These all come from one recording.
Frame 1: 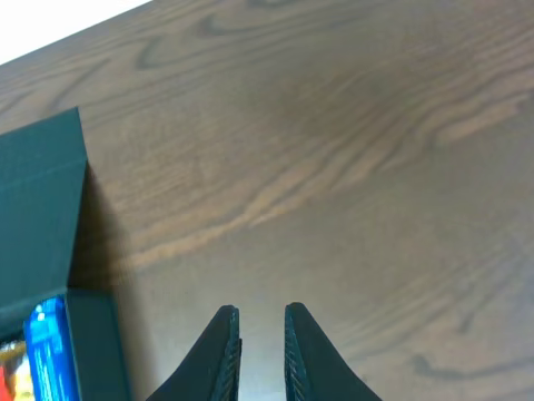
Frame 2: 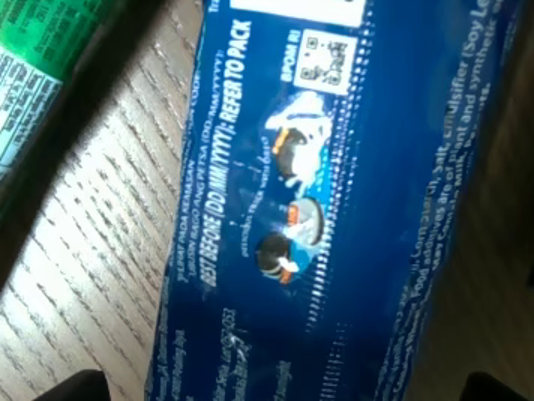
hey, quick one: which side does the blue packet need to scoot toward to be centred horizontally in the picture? Left
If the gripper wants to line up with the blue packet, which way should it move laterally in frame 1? Left
